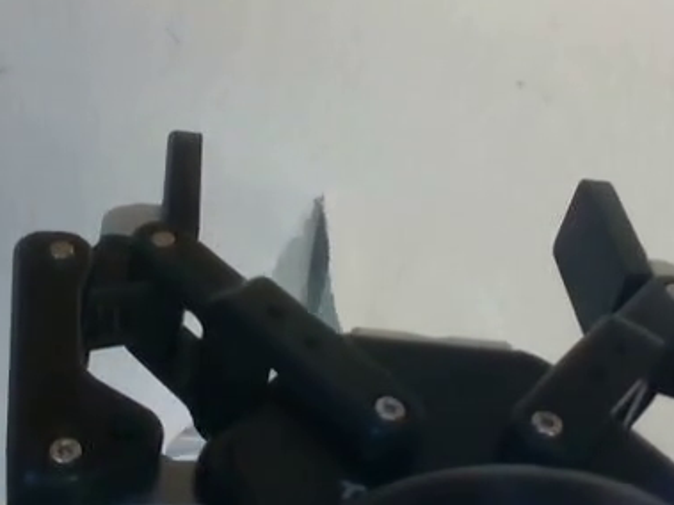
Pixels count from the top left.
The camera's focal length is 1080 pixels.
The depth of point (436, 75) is 47.7 centimeters.
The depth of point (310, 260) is 54.1 centimeters.
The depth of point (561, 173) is 52.1 centimeters.
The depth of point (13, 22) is 43.5 centimeters.
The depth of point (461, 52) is 47.1 centimeters.
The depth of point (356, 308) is 55.9 centimeters.
